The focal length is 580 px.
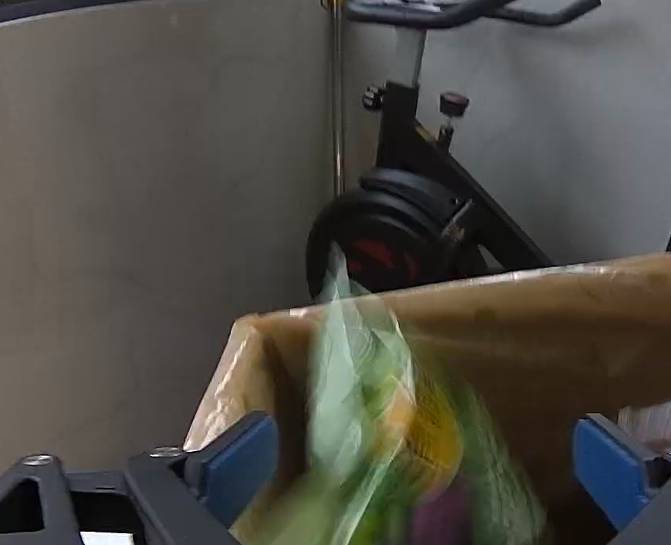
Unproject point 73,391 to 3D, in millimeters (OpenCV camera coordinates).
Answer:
(-532, 230, 1073)

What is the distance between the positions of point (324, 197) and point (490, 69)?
0.541m

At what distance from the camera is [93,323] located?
1093 mm

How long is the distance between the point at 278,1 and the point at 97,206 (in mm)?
656

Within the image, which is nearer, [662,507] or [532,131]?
[662,507]

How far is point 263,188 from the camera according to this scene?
137.5cm

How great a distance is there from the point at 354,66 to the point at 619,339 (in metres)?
1.307

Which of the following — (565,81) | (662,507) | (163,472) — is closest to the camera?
(662,507)

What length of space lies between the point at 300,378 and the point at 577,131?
1074 mm

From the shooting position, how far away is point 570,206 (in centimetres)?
121.7

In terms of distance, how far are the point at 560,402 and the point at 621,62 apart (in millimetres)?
1002

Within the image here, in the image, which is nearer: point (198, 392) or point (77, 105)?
point (77, 105)

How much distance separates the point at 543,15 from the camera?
105.7 centimetres

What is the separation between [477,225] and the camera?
3.576 ft

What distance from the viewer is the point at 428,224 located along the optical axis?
1.124 meters

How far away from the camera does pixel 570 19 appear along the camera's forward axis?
1.020 m

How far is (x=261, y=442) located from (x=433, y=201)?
1030mm

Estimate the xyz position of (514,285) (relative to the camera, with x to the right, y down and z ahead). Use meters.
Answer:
(0.088, 0.007, 0.279)

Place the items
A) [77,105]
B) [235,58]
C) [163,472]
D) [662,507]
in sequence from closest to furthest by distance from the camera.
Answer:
1. [662,507]
2. [163,472]
3. [77,105]
4. [235,58]

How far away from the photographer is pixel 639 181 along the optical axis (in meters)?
1.083

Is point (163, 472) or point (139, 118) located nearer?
point (163, 472)

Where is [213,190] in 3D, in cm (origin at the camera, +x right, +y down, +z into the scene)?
(-27.1, -17.9, 126.9)

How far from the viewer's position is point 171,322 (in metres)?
1.235
